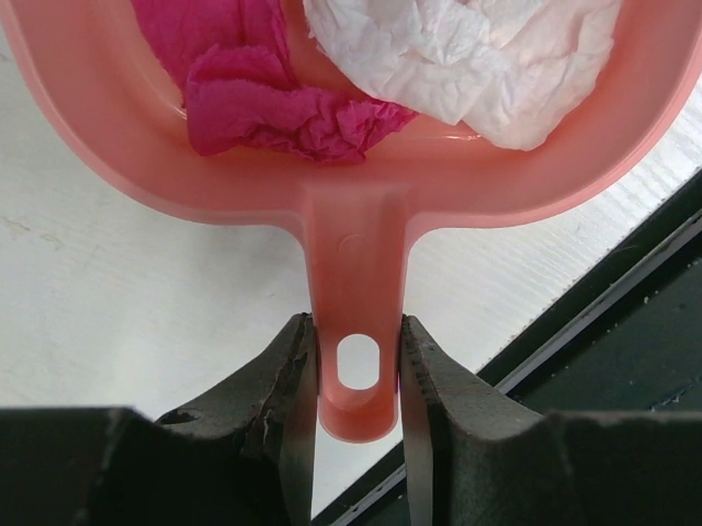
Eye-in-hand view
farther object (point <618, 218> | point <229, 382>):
point <618, 218>
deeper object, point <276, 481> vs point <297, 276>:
point <297, 276>
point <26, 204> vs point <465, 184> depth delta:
2.2 inches
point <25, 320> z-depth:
8.3 inches
